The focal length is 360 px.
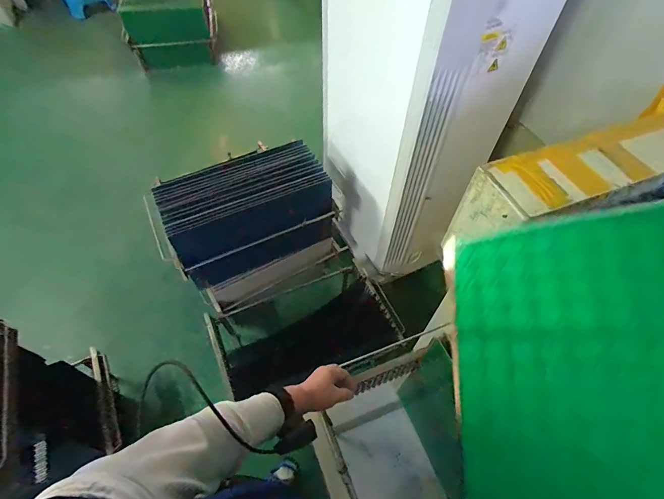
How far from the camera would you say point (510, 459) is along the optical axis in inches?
17.14

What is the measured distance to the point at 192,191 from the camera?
1.235 metres

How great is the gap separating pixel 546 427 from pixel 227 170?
1182 mm

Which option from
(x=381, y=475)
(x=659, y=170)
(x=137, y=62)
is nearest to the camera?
(x=659, y=170)

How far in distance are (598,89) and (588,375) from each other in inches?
37.04

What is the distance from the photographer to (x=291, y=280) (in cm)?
156.1

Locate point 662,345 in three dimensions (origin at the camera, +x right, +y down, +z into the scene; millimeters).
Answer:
(338, 98, 366)

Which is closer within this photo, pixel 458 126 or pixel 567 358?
pixel 567 358

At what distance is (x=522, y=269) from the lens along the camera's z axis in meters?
0.466

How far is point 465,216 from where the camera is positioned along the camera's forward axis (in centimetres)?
76.3

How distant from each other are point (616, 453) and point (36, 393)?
4.913 feet

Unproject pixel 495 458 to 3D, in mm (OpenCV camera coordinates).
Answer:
(204, 260, 446)

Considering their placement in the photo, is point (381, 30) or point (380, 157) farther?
point (380, 157)

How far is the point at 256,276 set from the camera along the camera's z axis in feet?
4.880

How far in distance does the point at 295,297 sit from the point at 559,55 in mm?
1253

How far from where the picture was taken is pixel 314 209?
4.427ft

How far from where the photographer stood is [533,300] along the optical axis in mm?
450

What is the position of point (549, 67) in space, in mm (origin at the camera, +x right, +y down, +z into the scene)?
(633, -530, 1043)

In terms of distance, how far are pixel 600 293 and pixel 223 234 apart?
1.144 meters

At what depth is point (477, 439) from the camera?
1.526 feet

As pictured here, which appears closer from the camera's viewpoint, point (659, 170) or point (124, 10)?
point (659, 170)

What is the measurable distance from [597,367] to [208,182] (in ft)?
3.908

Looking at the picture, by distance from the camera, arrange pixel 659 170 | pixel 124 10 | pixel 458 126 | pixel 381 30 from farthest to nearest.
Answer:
pixel 124 10, pixel 381 30, pixel 458 126, pixel 659 170
